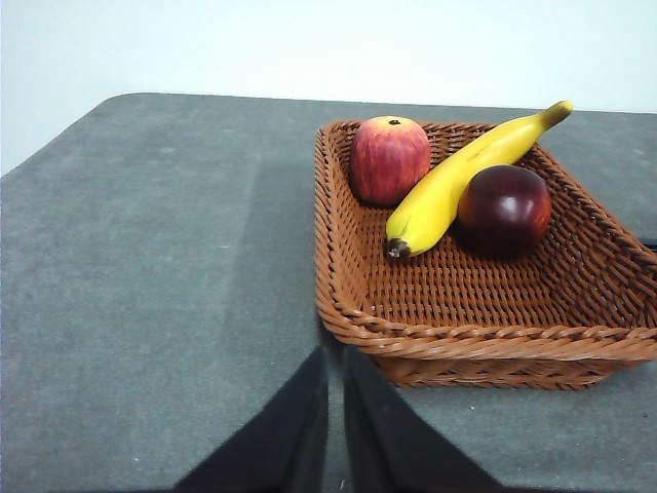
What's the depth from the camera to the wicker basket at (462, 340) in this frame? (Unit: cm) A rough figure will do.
21cm
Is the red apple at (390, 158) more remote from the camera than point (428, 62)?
no
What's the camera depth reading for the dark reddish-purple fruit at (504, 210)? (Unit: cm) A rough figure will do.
32cm
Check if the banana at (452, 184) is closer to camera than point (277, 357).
no
